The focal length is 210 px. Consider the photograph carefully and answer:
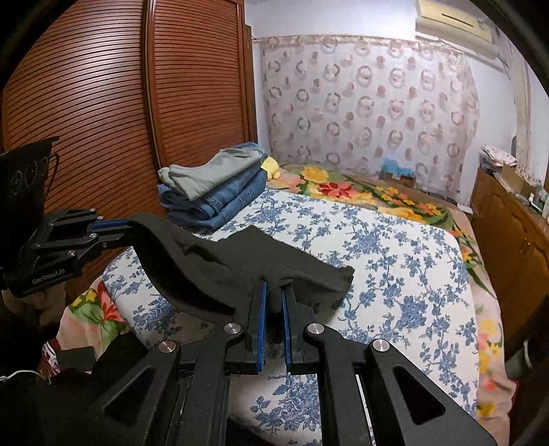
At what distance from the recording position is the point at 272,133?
2285 mm

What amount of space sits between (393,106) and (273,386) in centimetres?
220.7

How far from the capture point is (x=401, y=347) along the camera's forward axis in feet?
0.77

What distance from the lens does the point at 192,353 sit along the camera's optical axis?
6.8 cm

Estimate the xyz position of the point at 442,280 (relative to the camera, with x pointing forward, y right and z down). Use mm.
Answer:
(322, 326, 92)

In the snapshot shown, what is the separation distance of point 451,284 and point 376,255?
0.18 m

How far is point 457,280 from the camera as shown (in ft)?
1.03

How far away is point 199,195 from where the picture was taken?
1.464ft

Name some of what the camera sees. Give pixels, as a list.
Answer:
- pants (240, 268)
- slatted wooden wardrobe (103, 103)

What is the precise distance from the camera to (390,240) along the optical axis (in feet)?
1.44

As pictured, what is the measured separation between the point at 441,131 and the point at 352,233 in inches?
75.33

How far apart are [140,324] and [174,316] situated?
0.214ft

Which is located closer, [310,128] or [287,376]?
[287,376]

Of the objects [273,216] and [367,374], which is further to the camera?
[273,216]

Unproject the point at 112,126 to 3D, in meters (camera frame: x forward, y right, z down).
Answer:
(0.653, -0.706, -0.465)

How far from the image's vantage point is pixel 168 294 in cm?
17.0

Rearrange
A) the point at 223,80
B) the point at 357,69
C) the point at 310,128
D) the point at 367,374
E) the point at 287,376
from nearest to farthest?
the point at 367,374 → the point at 287,376 → the point at 223,80 → the point at 357,69 → the point at 310,128

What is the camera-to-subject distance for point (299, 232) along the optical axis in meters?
0.48
